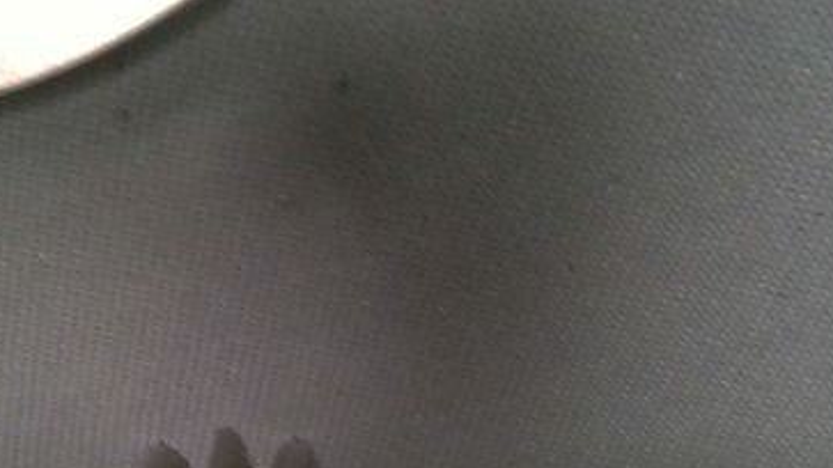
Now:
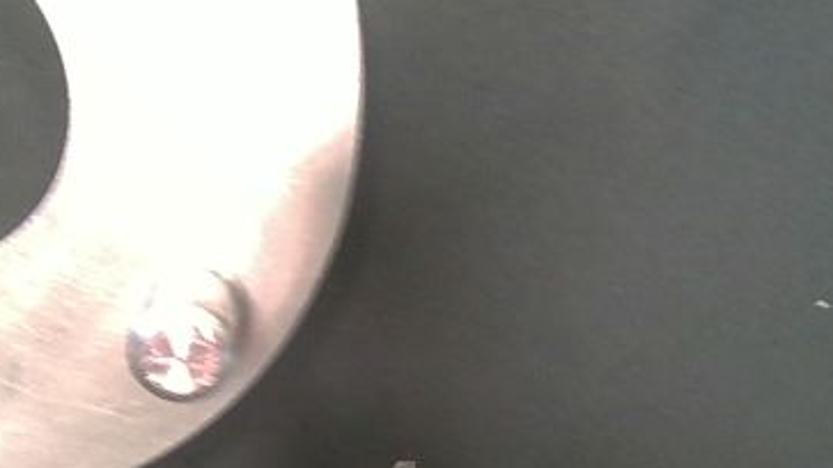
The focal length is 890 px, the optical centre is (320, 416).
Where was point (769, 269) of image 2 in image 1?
out of view
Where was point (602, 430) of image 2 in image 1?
out of view
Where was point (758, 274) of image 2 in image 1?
out of view
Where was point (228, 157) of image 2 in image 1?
out of view
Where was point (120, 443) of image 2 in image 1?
out of view
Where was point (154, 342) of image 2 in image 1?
out of view
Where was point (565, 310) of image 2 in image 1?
out of view
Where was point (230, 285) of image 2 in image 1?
out of view
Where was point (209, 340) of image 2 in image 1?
out of view
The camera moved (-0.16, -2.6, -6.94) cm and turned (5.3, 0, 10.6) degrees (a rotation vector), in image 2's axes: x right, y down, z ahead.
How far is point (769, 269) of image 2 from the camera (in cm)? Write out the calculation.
Match in image 1: out of view, so can't triangulate
Depth by eye ≈ 14.9 cm
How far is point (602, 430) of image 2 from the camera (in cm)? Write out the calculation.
Match in image 1: out of view, so can't triangulate
Depth by eye ≈ 15.9 cm
